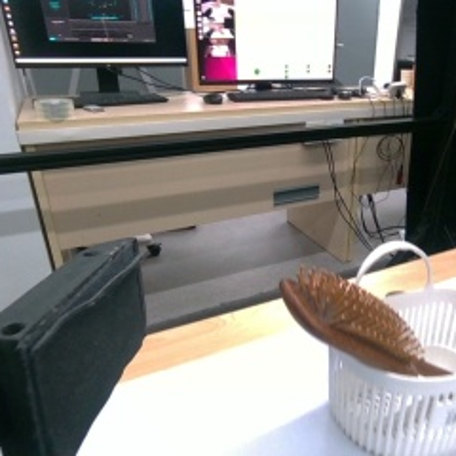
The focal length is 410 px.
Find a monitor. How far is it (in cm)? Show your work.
Position in the image: (265, 44)
Endpoints: (194, 43), (335, 43)
Size in the image = 335 - 194 = 141 px
True size ≈ 61.5 cm
Distance from the camera = focal length · true size / size in the image = 410 · 61.5 / 141 = 178.8 cm
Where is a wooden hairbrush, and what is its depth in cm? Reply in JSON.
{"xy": [339, 312], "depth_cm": 29.7}
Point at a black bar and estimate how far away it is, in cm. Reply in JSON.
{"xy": [19, 162], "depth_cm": 92.8}
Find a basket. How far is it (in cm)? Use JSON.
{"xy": [407, 415], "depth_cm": 32.4}
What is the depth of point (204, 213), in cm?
154.9
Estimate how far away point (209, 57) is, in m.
1.655
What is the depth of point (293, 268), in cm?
188.3
